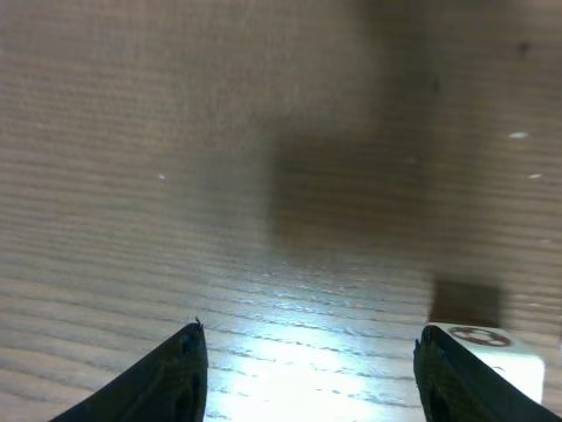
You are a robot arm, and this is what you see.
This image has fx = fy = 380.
How far should you strafe to line up with the block at x=498, y=347?
6.6 cm to the right.
How far ahead of the fingertips is the block at x=498, y=347, measured along the gripper's pointing direction?
~2.7 cm.
What's the vertical misalignment between the gripper heading and the block at x=498, y=347, seen in the wrist cam?
2.8 cm down.
